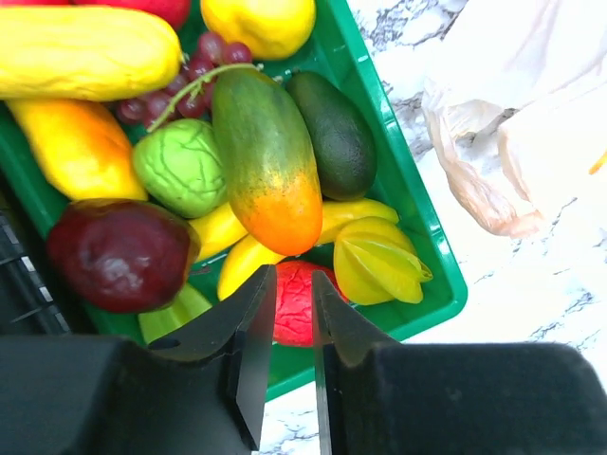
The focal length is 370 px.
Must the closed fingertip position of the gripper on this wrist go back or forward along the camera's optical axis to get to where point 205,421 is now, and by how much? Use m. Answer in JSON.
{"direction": "back", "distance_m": 0.089}

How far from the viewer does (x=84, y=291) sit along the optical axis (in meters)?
0.204

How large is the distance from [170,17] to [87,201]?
5.07 inches

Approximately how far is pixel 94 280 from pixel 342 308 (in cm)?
16.2

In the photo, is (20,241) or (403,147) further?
(403,147)

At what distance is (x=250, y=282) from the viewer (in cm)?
12.1

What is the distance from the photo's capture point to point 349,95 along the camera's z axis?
27.1 cm

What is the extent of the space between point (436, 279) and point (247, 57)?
20.4 cm

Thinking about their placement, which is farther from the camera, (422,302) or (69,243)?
(422,302)

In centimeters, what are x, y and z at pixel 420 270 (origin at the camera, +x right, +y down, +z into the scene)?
(8.1, 2.7, 26.2)

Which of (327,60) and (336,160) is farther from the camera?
(327,60)

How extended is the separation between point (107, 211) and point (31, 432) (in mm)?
205

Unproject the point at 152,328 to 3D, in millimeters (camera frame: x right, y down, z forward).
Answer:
(-112, 71, 270)

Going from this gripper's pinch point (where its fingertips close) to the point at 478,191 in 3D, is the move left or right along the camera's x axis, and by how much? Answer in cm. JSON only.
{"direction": "right", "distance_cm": 10.0}

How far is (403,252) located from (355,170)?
6.4 cm

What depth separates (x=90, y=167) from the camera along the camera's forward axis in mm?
240

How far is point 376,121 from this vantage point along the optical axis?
9.70 inches

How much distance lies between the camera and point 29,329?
0.645 feet

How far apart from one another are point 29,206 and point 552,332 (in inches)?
16.95

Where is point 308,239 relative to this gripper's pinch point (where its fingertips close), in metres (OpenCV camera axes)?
(0.008, -0.014, 0.079)

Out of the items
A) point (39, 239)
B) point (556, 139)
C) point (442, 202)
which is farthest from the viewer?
point (442, 202)

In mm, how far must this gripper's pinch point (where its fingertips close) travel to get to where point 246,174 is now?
86

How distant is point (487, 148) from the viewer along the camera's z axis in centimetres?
30.9

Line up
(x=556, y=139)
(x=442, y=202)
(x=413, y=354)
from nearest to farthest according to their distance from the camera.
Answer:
(x=413, y=354) < (x=556, y=139) < (x=442, y=202)

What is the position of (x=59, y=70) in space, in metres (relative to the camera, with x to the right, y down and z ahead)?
(-0.135, -0.088, 0.201)

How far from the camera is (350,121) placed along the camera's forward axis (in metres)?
0.247

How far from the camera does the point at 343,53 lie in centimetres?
24.6
